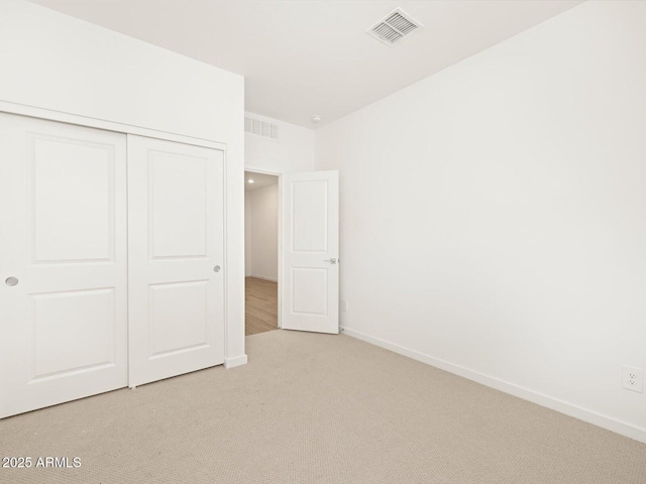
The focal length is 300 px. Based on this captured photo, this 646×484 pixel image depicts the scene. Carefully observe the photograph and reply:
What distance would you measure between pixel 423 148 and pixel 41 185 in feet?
10.5

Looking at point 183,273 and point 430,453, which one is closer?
point 430,453

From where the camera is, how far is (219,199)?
2.83m

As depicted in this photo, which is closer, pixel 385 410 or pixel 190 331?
pixel 385 410

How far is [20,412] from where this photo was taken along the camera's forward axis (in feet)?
6.70

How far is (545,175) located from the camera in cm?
221

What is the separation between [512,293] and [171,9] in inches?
132

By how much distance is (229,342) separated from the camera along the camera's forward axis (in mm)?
2857

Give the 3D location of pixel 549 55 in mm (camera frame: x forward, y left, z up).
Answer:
(2180, -1671, 1373)

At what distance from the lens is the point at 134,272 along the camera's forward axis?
2.44 meters

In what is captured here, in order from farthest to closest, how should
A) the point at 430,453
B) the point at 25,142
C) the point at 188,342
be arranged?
1. the point at 188,342
2. the point at 25,142
3. the point at 430,453

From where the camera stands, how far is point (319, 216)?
3900 millimetres

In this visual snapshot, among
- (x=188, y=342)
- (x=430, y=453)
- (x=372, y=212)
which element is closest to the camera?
(x=430, y=453)

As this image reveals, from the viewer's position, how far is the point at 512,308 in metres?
2.39

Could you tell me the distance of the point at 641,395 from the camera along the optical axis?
1.83 m

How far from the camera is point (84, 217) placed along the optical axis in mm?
2246

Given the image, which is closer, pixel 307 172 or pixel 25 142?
pixel 25 142

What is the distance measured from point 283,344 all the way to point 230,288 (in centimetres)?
106

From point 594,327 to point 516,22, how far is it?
7.43 ft

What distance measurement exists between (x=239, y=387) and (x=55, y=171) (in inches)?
84.5

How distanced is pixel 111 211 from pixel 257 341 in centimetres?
209

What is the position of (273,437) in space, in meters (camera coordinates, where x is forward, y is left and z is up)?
(1.83, 0.31, -1.21)

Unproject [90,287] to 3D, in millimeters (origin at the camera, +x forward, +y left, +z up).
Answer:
(2271, 1788, -353)
